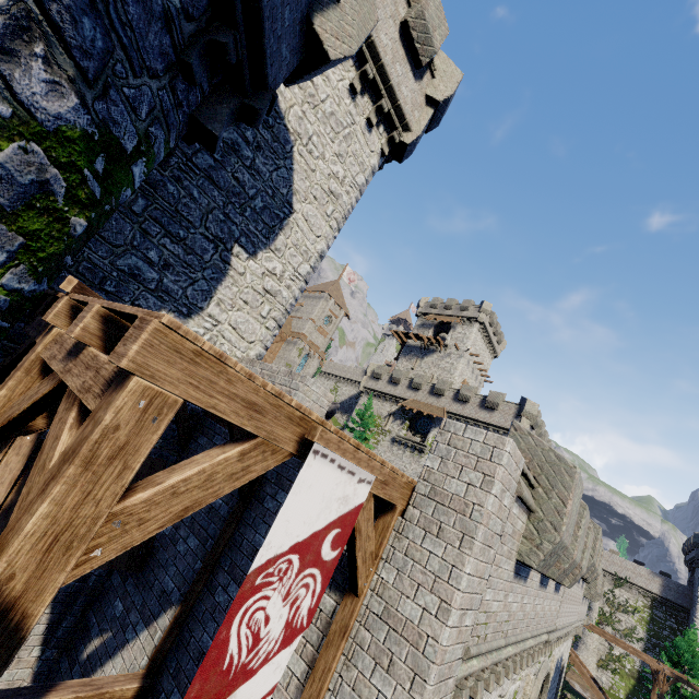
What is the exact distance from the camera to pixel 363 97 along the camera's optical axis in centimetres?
1051

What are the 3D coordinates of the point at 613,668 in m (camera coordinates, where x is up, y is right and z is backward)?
(-42.19, 34.83, -46.16)

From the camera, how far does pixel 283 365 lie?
53312mm

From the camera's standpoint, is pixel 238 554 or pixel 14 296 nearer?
pixel 14 296

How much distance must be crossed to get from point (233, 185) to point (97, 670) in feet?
31.6

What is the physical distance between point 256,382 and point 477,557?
3.50m

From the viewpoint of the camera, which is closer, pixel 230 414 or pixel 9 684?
pixel 230 414

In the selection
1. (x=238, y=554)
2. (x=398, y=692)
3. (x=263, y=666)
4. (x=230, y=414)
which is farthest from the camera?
(x=238, y=554)

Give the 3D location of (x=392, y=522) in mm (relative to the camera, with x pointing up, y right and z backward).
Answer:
(-2308, 575, -4660)

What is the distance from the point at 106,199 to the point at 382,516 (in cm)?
555

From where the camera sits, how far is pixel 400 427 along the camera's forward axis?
41.1m

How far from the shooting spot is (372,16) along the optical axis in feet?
22.2

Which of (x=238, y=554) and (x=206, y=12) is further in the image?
(x=238, y=554)

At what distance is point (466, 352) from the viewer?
158 ft

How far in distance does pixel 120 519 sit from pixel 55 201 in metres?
3.71

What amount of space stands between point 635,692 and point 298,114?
7137cm

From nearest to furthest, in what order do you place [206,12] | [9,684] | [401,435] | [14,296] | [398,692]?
1. [398,692]
2. [14,296]
3. [206,12]
4. [9,684]
5. [401,435]

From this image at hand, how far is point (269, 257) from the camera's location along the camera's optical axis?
8.97 meters

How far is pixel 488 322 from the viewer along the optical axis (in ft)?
167

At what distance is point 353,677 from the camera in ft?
13.3

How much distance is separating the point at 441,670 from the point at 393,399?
131ft

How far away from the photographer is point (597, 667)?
46.9 m

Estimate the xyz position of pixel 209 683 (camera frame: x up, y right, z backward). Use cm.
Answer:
(-248, -104, -259)
